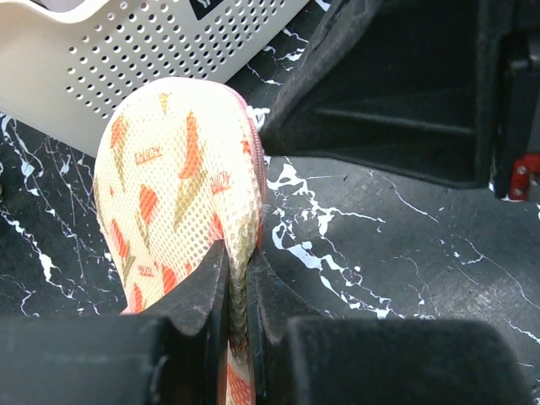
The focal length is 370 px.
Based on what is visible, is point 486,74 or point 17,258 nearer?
point 486,74

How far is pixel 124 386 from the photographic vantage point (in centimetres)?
3.1

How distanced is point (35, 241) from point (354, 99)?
14.00 inches

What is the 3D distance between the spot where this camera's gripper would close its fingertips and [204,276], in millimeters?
47

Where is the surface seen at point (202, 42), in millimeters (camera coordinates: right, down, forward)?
(-52, -123, 277)

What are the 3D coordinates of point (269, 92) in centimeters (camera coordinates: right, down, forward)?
(-0.1, -10.2, 33.9)

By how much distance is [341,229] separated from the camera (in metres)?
0.300

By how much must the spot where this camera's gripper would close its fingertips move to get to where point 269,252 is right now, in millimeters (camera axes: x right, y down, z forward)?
(12, 22, 157)

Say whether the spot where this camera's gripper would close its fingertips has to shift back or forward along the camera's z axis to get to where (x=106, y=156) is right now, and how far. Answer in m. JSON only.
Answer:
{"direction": "forward", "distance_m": 0.044}

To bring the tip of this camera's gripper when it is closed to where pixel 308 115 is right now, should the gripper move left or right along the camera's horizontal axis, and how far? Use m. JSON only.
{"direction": "right", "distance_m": 0.026}

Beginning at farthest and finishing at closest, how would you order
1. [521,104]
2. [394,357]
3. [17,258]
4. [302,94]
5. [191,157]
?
[17,258] → [191,157] → [302,94] → [521,104] → [394,357]

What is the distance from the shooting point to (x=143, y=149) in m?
0.181

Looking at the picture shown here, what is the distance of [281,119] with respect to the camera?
0.419ft

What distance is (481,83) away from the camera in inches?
3.17

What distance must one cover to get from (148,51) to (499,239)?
0.944ft

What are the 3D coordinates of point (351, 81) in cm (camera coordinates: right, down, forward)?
(2.3, -3.4, 10.6)

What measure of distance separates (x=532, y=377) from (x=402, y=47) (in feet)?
0.882

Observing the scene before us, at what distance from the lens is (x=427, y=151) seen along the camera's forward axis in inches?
4.50

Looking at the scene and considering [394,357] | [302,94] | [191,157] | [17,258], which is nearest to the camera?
[394,357]

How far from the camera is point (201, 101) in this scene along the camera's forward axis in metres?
0.159

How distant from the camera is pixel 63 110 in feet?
0.795

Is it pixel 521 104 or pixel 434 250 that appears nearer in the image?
pixel 521 104

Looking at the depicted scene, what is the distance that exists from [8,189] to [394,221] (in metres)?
0.382

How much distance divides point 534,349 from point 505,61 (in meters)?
0.263

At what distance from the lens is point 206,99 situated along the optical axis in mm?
158

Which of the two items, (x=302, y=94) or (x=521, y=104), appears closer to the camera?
(x=521, y=104)

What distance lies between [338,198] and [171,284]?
0.573 feet
